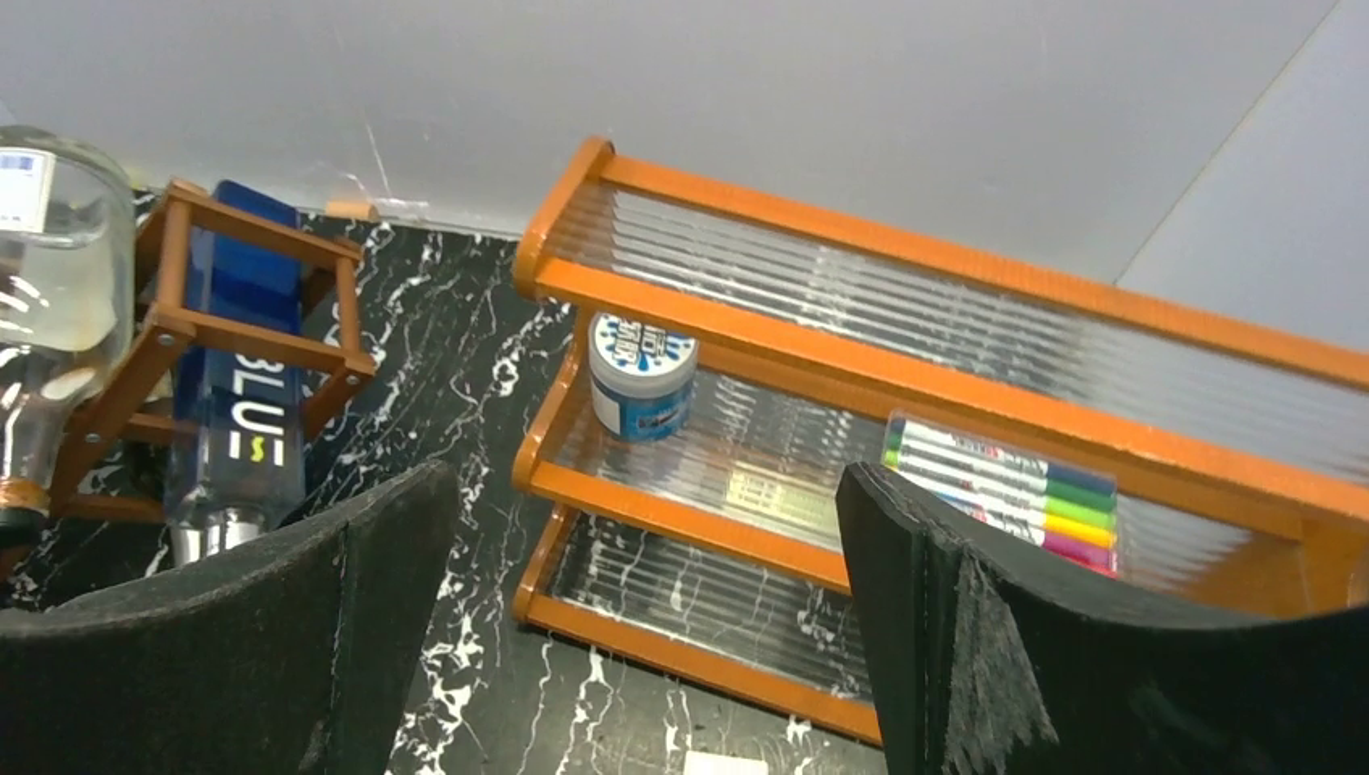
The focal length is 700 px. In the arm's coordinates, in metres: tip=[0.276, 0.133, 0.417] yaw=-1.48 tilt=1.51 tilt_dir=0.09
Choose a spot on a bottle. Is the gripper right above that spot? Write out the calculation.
Bottle: pixel (234, 483)
Where the gripper would land: (661, 773)
Error right in the picture ≈ -0.247 m
Error up in the picture ≈ 0.125 m
Picture right, in the arm's axes = (cos(yaw), sin(yaw)) = (cos(-1.48), sin(-1.48)) = (0.091, -0.996)
Picture up, in the arm's axes = (-sin(yaw), cos(yaw)) = (0.996, 0.091)
Move = error right × picture right + error up × picture up = -0.247 × (0.091, -0.996) + 0.125 × (0.996, 0.091) = (0.102, 0.257) m
Target = tip + move = (0.276, 0.133) + (0.102, 0.257) = (0.378, 0.390) m
Length of the move = √(0.102² + 0.257²) = 0.277 m
Lined up (within 0.02 m)? 0.277 ≥ 0.02, so no
